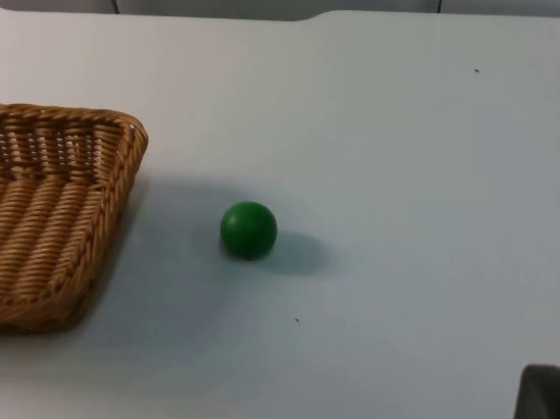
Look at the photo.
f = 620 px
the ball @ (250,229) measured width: 4.3 centimeters
